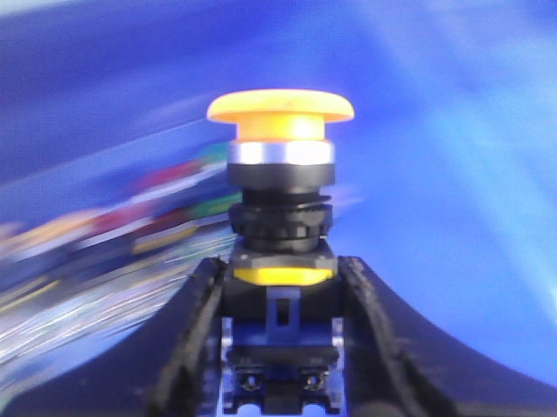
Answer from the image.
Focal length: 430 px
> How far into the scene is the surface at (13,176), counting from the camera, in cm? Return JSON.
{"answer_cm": 29.6}
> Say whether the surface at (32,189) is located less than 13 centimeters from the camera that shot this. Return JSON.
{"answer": false}
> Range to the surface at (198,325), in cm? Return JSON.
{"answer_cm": 8.1}
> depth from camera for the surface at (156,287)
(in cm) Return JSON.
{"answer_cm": 28.5}
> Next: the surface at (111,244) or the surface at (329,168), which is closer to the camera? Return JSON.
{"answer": "surface at (329,168)"}
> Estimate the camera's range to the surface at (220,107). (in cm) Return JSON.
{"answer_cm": 9.5}
